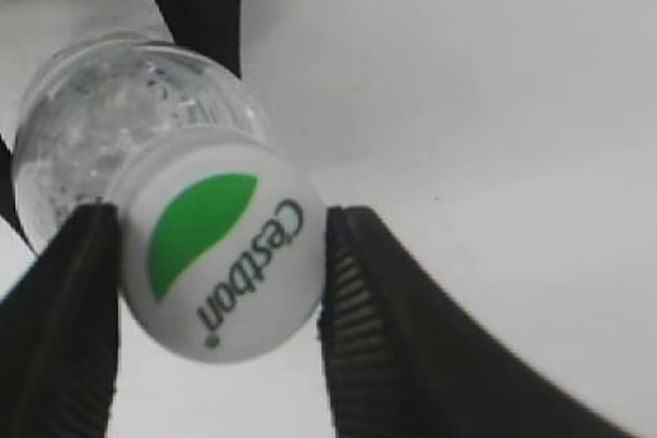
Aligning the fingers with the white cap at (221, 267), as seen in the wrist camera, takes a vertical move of 0.8cm up.
